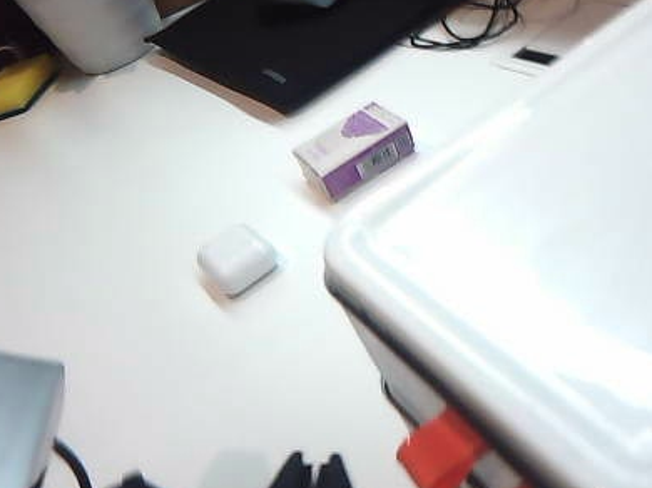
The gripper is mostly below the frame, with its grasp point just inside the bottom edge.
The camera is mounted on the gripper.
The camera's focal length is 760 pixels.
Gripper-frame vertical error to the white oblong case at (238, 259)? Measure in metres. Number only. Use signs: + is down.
0.208
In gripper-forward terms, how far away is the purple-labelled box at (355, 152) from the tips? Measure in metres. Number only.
0.395
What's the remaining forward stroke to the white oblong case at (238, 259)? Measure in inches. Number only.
12.7
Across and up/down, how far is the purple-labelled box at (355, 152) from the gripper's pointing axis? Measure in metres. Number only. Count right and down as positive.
-0.023, 0.169
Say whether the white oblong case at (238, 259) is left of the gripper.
Yes
